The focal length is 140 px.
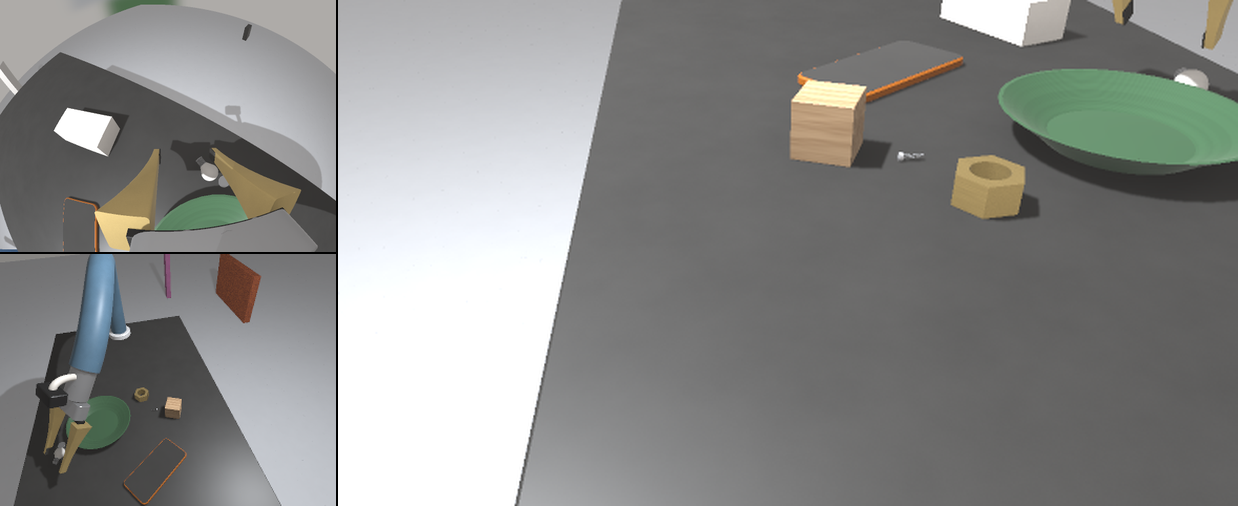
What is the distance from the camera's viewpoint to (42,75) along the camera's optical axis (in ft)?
1.407

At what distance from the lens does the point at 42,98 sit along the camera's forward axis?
1.105ft

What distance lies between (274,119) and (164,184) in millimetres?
1257

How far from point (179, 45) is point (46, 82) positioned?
1.708 meters

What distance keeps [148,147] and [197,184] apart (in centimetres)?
10.0

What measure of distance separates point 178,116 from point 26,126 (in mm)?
466

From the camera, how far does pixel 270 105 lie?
109.1cm

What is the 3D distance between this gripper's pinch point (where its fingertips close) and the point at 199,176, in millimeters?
56

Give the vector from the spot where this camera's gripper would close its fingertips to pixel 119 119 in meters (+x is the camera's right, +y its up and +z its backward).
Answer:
(-0.119, 0.047, -0.089)

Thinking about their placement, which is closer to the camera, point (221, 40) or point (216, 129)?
point (216, 129)

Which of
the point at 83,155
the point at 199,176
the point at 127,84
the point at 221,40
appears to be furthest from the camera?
the point at 221,40

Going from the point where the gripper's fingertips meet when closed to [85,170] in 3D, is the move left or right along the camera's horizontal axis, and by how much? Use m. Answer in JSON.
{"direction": "left", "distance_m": 0.171}

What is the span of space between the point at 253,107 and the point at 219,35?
1.540 metres

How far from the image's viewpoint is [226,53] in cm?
155.7

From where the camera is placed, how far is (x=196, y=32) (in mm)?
1941

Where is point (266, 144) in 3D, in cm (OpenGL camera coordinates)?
(76.8, -14.0, -90.1)

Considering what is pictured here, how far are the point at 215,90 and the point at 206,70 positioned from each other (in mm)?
290

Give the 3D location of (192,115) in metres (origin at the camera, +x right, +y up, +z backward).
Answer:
(0.046, 0.020, -0.260)

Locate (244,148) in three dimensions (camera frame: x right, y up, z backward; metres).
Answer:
(0.132, -0.039, -0.218)

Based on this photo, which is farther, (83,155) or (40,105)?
(40,105)

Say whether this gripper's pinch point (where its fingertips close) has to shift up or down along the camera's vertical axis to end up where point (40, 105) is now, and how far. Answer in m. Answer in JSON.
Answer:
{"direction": "up", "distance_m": 0.101}

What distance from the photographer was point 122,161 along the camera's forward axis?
0.722ft

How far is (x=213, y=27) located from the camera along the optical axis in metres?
2.107

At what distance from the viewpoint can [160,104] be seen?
0.278m

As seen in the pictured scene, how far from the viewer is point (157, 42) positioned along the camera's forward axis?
1775mm

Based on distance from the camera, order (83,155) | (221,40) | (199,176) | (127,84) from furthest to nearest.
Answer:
1. (221,40)
2. (127,84)
3. (83,155)
4. (199,176)
